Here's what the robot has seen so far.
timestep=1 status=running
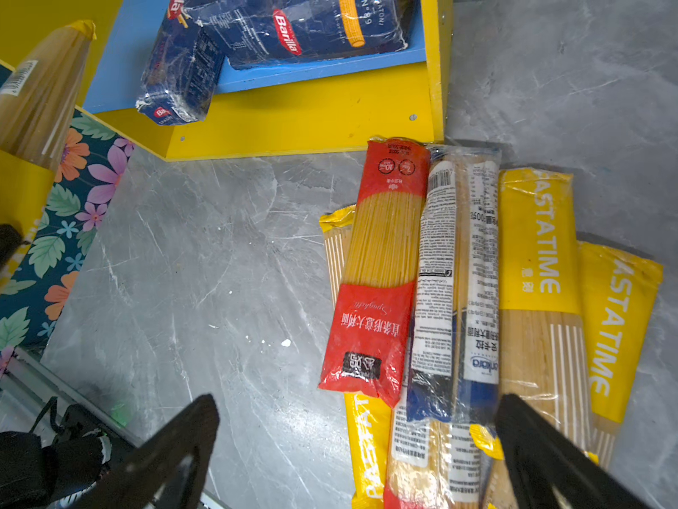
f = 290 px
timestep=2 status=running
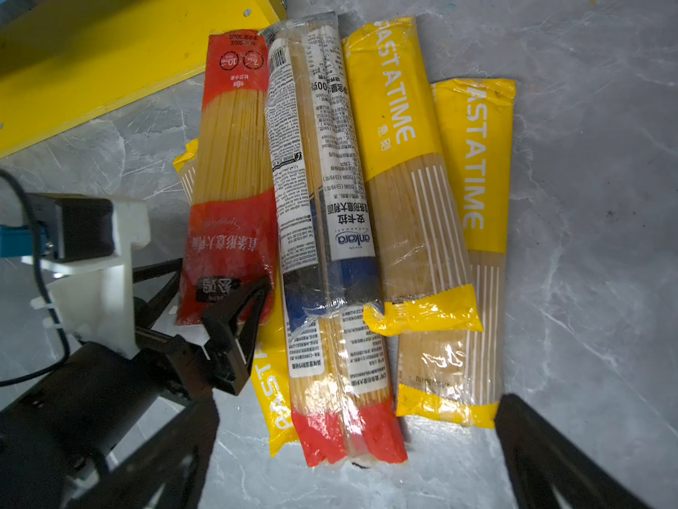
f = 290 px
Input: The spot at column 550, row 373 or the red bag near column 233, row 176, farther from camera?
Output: the red bag near column 233, row 176
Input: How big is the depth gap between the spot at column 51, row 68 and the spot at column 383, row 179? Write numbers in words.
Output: twenty centimetres
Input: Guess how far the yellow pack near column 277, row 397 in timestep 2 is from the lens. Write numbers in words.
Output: twenty-six centimetres
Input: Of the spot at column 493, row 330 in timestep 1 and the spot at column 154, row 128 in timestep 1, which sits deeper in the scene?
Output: the spot at column 154, row 128 in timestep 1
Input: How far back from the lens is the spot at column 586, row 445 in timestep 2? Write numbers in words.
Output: twenty-one centimetres
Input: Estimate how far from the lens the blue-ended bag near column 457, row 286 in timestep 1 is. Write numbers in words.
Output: twenty-seven centimetres
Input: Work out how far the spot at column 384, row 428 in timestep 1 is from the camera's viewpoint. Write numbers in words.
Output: twenty-nine centimetres
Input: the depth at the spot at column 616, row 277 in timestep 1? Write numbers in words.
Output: twenty-four centimetres
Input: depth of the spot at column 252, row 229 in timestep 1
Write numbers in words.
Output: forty-five centimetres
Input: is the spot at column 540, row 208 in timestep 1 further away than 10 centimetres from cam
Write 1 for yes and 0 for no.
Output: 1
